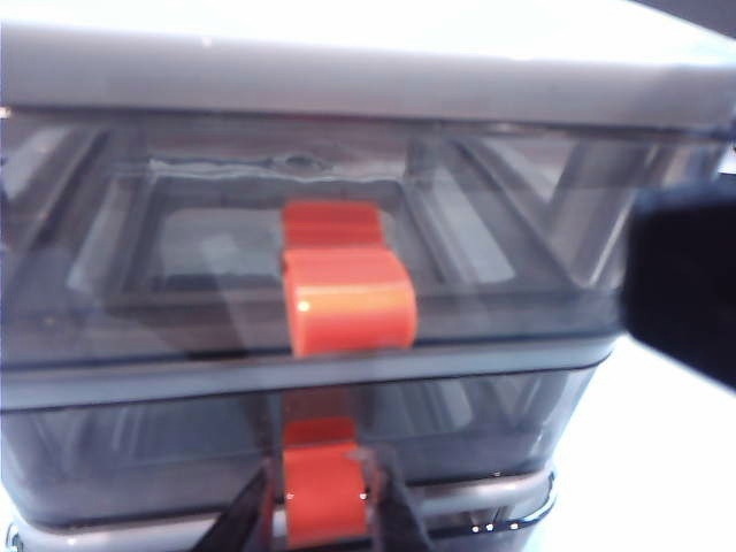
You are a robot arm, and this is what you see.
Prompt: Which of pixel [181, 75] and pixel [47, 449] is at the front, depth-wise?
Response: pixel [181, 75]

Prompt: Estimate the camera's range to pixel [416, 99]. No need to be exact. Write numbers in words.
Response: eight centimetres

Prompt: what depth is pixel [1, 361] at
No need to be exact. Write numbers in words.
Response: nine centimetres

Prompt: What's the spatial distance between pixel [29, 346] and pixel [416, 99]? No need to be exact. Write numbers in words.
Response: eight centimetres

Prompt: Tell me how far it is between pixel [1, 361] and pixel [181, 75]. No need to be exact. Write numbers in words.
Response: six centimetres

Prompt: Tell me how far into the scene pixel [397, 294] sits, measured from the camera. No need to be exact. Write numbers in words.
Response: eight centimetres

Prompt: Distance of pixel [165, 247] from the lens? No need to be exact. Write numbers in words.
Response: nine centimetres

